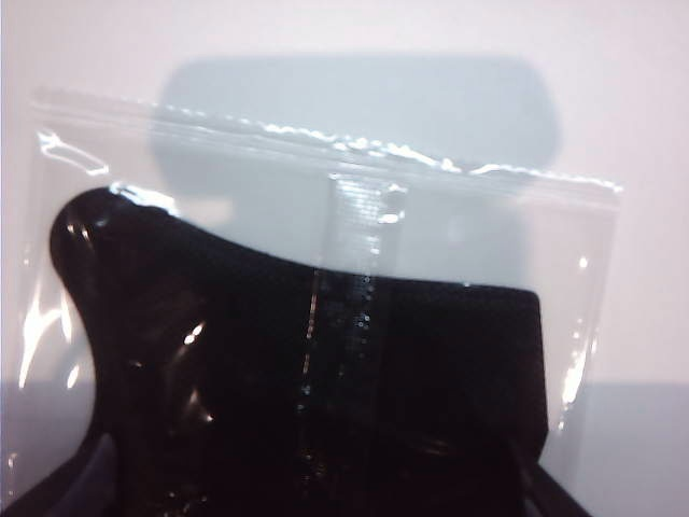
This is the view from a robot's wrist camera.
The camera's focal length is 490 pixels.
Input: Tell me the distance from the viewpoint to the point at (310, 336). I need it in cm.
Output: About 9.9 centimeters.
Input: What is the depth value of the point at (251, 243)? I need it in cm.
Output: About 10.2 centimeters.
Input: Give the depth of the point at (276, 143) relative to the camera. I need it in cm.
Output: About 10.1 centimeters.
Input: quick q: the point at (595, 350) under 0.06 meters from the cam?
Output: No.
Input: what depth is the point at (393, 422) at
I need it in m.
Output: About 0.099 meters.
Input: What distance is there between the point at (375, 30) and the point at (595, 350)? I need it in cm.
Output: About 8.0 centimeters.
